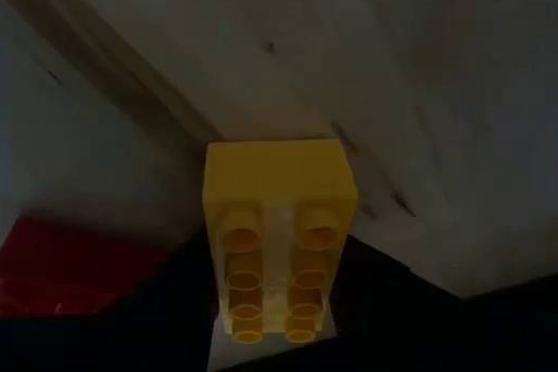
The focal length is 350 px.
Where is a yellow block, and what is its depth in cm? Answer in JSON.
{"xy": [280, 194], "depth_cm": 7.2}
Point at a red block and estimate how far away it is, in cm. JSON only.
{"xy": [65, 269], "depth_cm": 9.7}
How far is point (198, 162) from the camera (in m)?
0.089
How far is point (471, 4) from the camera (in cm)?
6.5
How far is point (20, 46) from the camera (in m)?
0.068
